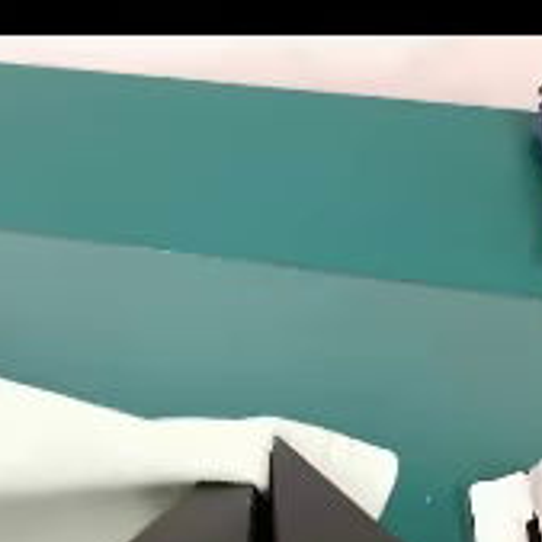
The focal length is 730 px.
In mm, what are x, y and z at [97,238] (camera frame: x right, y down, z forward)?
(-198, -37, 838)

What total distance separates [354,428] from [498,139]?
442 millimetres

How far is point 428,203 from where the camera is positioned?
863mm

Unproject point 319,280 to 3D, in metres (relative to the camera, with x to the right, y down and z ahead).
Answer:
(0.052, 0.011, 0.799)

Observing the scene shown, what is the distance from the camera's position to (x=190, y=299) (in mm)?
791

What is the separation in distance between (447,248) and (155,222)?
32.8 cm

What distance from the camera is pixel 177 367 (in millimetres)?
736

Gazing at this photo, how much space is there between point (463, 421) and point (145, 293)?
1.165ft

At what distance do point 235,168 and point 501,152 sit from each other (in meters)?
0.317

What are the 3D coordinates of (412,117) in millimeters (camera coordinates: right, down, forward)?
(176, -191, 959)

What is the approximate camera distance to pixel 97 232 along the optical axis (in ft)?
2.771

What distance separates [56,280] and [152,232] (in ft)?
0.399

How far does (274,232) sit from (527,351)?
29.6cm

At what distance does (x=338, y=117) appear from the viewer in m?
0.962

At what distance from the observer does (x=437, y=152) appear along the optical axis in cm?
91.6

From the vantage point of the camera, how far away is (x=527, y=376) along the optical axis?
0.711 meters

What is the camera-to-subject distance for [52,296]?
79.9cm

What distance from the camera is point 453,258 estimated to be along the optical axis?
812 millimetres
